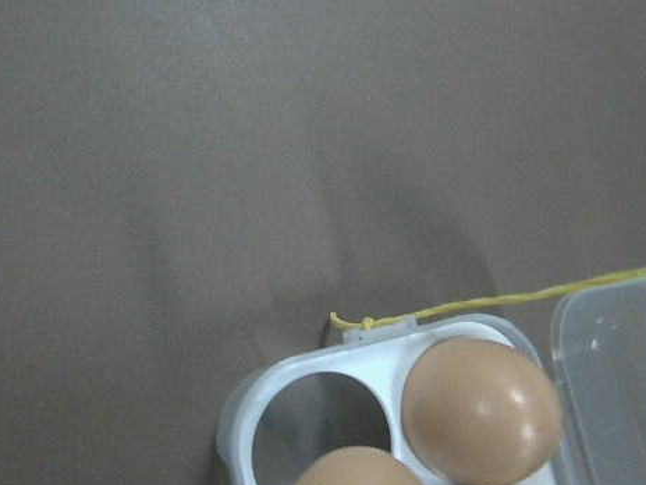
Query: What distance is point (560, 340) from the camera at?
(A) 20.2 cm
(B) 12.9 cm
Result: A
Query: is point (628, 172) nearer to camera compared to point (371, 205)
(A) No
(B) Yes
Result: A
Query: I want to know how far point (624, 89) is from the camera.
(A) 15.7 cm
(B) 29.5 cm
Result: B
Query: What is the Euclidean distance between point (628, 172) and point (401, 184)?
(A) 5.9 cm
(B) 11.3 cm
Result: B
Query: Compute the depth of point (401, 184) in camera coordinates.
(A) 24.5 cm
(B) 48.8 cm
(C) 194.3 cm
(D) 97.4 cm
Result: A
